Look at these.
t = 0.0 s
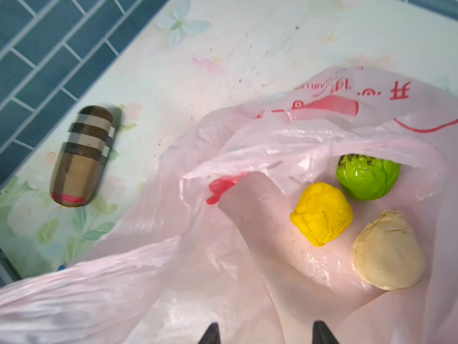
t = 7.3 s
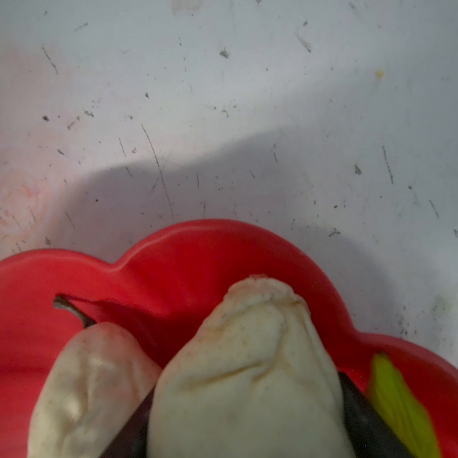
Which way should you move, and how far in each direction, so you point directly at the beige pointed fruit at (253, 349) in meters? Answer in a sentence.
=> Go 0.00 meters to the right and 0.03 meters up.
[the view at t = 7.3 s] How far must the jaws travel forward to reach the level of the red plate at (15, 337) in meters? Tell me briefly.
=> Around 0.02 meters to go.
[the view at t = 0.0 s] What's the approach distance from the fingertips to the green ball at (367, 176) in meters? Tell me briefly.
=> 0.17 meters more.
